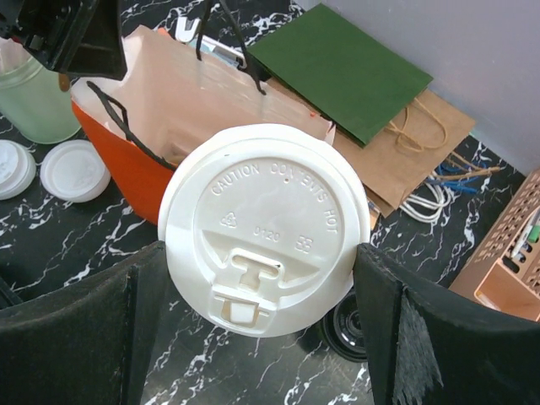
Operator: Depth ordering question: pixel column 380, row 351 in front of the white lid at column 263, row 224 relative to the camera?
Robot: Yep
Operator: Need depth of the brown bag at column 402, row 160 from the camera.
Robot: I'd say 0.575 metres.
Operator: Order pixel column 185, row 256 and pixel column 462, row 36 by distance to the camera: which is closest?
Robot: Pixel column 185, row 256 is closer to the camera.
